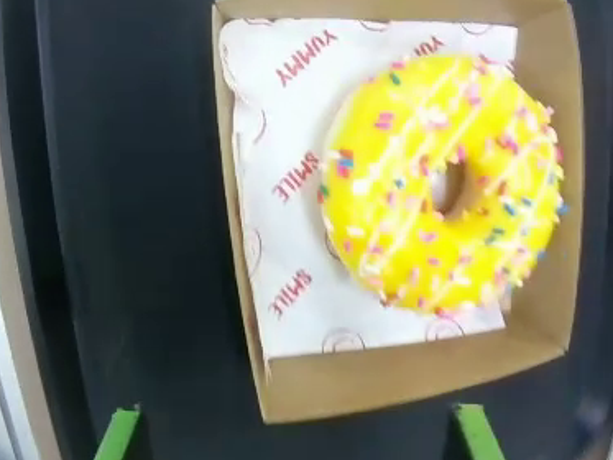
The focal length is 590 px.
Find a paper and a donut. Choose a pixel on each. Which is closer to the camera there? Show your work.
Paper: at (291, 71), depth ≈ 20.6 cm
Donut: at (433, 114), depth ≈ 18.4 cm
Comparison: 18.4 < 20.6
Closer to the camera: donut
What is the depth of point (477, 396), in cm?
25.7
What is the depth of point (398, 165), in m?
0.18
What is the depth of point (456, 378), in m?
0.22
